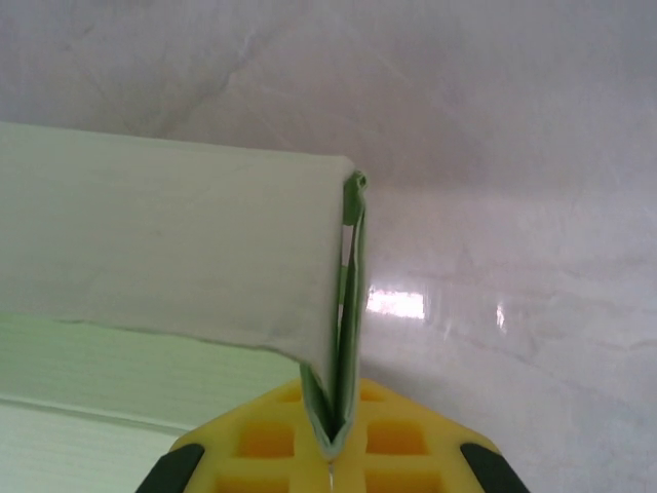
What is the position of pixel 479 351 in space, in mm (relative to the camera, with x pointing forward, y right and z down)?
(152, 59, 39)

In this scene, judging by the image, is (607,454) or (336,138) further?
(607,454)

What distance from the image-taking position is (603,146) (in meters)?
0.116

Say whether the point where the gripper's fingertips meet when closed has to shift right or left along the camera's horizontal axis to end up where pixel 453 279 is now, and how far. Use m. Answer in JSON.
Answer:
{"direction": "right", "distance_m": 0.044}

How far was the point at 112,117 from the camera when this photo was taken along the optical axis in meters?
0.141

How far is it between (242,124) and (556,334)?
132 mm

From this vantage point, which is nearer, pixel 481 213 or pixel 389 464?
pixel 389 464

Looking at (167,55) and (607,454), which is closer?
(167,55)

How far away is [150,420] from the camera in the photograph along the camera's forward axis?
148 mm

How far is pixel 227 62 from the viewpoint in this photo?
4.97 inches

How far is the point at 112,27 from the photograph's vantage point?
128 mm

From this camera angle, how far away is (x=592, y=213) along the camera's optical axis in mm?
124

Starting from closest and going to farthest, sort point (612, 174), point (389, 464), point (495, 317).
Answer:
point (389, 464) → point (612, 174) → point (495, 317)

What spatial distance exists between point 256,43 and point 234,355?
0.352 feet

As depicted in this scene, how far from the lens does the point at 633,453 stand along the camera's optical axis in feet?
0.516

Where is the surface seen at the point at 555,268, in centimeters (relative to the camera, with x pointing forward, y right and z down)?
(13.4, 7.7, 0.7)

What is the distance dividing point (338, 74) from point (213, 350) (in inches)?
4.19

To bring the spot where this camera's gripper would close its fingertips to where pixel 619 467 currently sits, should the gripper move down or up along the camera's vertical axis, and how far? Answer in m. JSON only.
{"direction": "down", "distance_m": 0.054}

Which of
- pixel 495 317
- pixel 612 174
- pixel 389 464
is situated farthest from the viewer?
pixel 495 317

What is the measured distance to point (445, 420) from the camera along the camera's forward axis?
70 millimetres

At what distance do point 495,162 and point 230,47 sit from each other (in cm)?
8.9

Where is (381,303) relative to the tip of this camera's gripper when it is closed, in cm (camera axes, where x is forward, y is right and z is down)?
(5.9, 2.0, -1.4)

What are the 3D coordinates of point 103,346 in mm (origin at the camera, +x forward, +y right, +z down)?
(153, -84, 38)

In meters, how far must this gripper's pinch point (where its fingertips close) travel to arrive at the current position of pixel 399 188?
0.071

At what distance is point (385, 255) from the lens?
0.143 metres

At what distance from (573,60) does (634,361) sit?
0.347ft

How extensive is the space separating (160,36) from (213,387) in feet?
0.395
